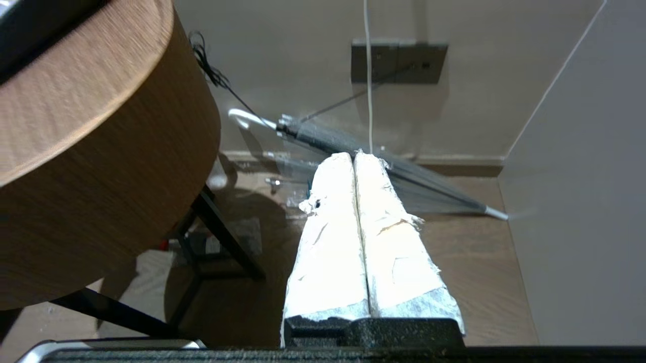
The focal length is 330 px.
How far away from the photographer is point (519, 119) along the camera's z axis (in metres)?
0.716

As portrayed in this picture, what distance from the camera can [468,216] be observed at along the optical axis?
822mm

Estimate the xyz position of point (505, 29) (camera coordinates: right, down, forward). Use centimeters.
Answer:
(31.1, -26.4, 54.1)

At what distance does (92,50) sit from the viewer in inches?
12.48

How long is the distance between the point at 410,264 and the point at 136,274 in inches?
34.73

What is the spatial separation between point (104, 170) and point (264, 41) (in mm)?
423

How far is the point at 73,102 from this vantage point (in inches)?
10.80

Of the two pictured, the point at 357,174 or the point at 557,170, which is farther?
the point at 557,170

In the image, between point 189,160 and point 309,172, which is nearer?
point 189,160

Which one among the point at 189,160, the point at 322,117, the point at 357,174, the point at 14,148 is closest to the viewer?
the point at 357,174

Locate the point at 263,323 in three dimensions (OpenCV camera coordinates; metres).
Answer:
(-0.130, 0.306, 0.714)

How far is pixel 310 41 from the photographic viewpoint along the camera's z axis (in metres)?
0.590

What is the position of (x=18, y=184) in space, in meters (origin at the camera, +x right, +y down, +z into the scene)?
(-0.214, 0.000, 0.227)

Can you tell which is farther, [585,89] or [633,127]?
[585,89]

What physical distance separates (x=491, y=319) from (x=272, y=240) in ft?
1.730

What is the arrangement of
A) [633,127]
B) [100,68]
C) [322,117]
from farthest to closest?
[322,117]
[633,127]
[100,68]

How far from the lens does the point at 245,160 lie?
0.913 m

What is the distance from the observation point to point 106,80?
28.8cm

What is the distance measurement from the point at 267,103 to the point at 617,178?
2.101ft

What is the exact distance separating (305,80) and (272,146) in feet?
0.778

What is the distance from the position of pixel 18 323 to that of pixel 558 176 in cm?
119.9

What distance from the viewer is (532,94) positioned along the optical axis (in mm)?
651

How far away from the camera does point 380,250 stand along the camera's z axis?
0.076 m
